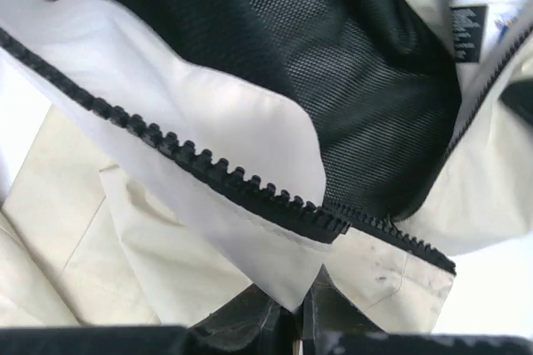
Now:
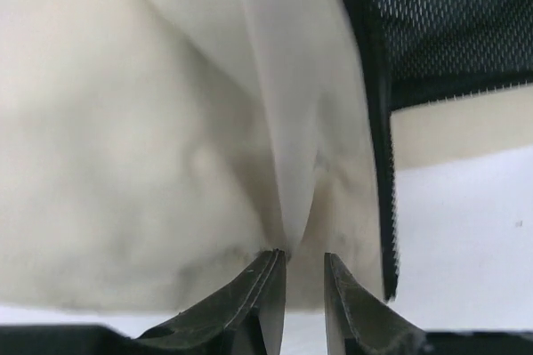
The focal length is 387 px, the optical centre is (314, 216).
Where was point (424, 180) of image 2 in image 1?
hidden
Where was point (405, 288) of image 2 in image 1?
out of view
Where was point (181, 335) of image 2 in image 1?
on the gripper
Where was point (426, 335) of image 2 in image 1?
on the gripper
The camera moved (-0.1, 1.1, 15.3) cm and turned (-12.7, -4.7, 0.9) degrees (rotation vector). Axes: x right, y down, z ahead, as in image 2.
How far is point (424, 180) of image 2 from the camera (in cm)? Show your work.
Same point in image 1: hidden, so can't triangulate
Depth by eye ≈ 17.5 cm
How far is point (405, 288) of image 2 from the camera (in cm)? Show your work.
Same point in image 1: out of view, so can't triangulate
Depth by eye ≈ 19.4 cm
